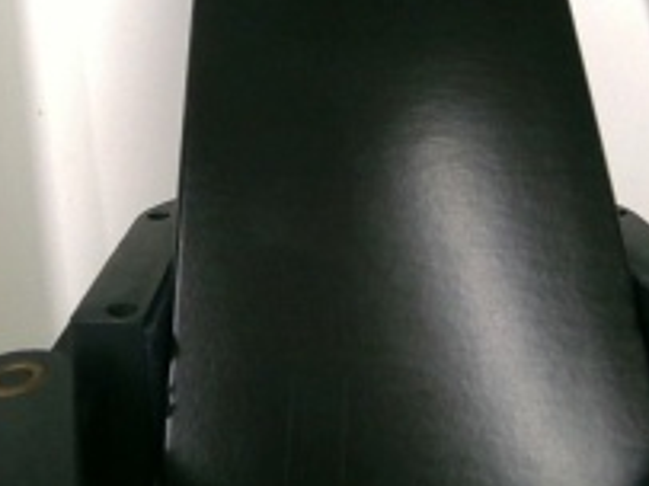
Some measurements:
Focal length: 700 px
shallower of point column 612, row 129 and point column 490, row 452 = point column 490, row 452
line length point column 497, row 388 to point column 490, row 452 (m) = 0.006
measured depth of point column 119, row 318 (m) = 0.070
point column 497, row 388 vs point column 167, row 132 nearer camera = point column 497, row 388
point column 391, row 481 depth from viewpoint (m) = 0.067
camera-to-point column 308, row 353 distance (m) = 0.072
